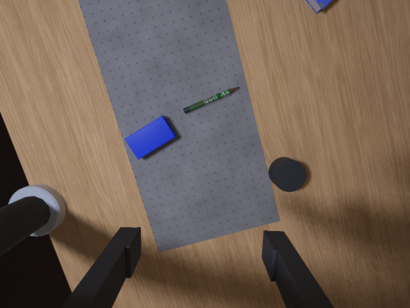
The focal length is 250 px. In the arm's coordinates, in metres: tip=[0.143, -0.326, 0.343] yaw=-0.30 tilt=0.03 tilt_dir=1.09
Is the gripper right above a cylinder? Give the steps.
Cylinder: pixel (287, 174)
Spot straight below the gripper: (203, 159)
Gap right in the image ≈ 0.137 m
Gap up in the image ≈ -0.015 m
Image right, in the arm's axes = (cos(yaw), sin(yaw)) = (cos(-0.30), sin(-0.30)) = (0.955, -0.296)
Image up, in the arm's axes = (-sin(yaw), cos(yaw)) = (0.296, 0.955)
Move = gap right × image right + gap up × image up = 0.137 × (0.955, -0.296) + (-0.015) × (0.296, 0.955) = (0.126, -0.055) m
Goal = tip + move = (0.143, -0.326) + (0.126, -0.055) = (0.269, -0.381) m
Length of the move = √(0.126² + (-0.055)²) = 0.137 m
Lined up (within 0.02 m)? 0.137 ≥ 0.02, so no
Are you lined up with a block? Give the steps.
Block: pixel (150, 137)
Spot straight below the gripper: (203, 159)
Gap right in the image ≈ -0.087 m
Gap up in the image ≈ 0.037 m
Image right, in the arm's axes = (cos(yaw), sin(yaw)) = (cos(-0.30), sin(-0.30)) = (0.955, -0.296)
Image up, in the arm's axes = (-sin(yaw), cos(yaw)) = (0.296, 0.955)
Move = gap right × image right + gap up × image up = -0.087 × (0.955, -0.296) + 0.037 × (0.296, 0.955) = (-0.072, 0.061) m
Goal = tip + move = (0.143, -0.326) + (-0.072, 0.061) = (0.071, -0.265) m
Length of the move = √((-0.072)² + 0.061²) = 0.094 m
Lined up (within 0.02 m)? 0.094 ≥ 0.02, so no
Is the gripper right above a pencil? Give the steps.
Pencil: pixel (210, 100)
Spot straight below the gripper: (203, 159)
Gap right in the image ≈ 0.008 m
Gap up in the image ≈ 0.100 m
Image right, in the arm's axes = (cos(yaw), sin(yaw)) = (cos(-0.30), sin(-0.30)) = (0.955, -0.296)
Image up, in the arm's axes = (-sin(yaw), cos(yaw)) = (0.296, 0.955)
Move = gap right × image right + gap up × image up = 0.008 × (0.955, -0.296) + 0.100 × (0.296, 0.955) = (0.037, 0.093) m
Goal = tip + move = (0.143, -0.326) + (0.037, 0.093) = (0.180, -0.233) m
Length of the move = √(0.037² + 0.093²) = 0.100 m
Lined up (within 0.02 m)? 0.100 ≥ 0.02, so no
